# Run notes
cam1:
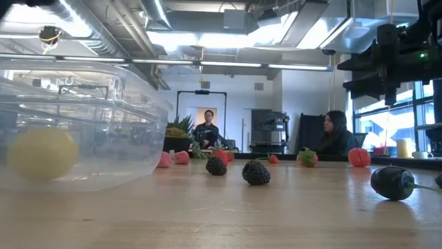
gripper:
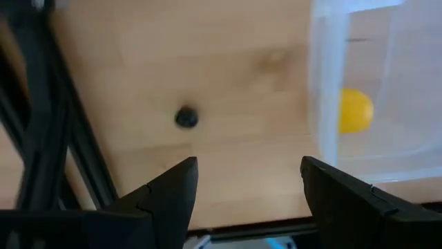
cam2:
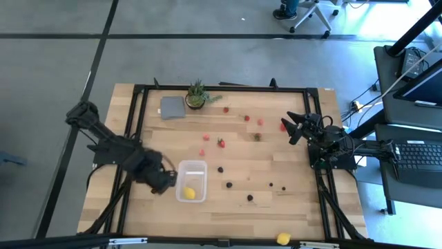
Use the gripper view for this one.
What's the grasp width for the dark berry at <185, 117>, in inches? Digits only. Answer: 1.0
